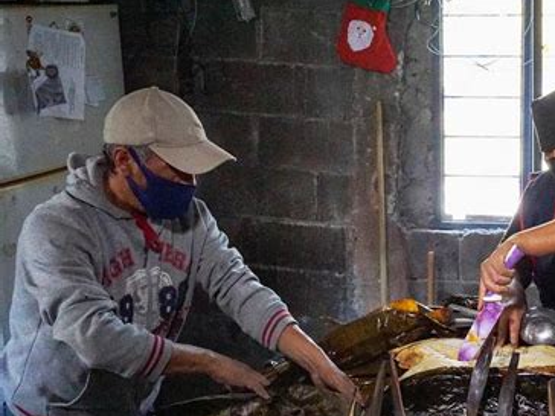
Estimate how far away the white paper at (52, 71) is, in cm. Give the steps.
Edges: (56, 28), (56, 118)
Real size ≈ 33.4 cm
Size in the image = 118 - 28 = 90 px
Focal length ≈ 1040 px
Distance from the camera = focal length · real size / size in the image = 1040 · 33.4 / 90 = 386.0 cm
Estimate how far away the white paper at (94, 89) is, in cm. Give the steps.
Edges: (94, 76), (96, 107)
Real size ≈ 12.5 cm
Size in the image = √((96 - 94)² + (107 - 76)²) = 31 px
Distance from the camera = focal length · real size / size in the image = 1040 · 12.5 / 31 = 419.4 cm
